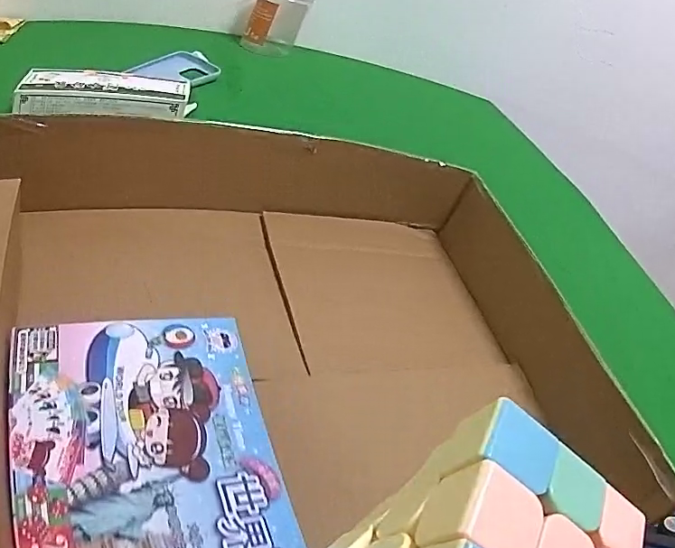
distance from camera to the open cardboard box seen at x=380, y=279: 44.4 centimeters
distance from the open cardboard box seen at x=380, y=279 to the colourful booklet seen at x=136, y=459: 26.3 centimeters
nearer item, the colourful booklet seen at x=136, y=459 vs the small jar seen at x=276, y=19: The colourful booklet
depth reading for the spot at pixel x=90, y=418: 23.0 centimeters
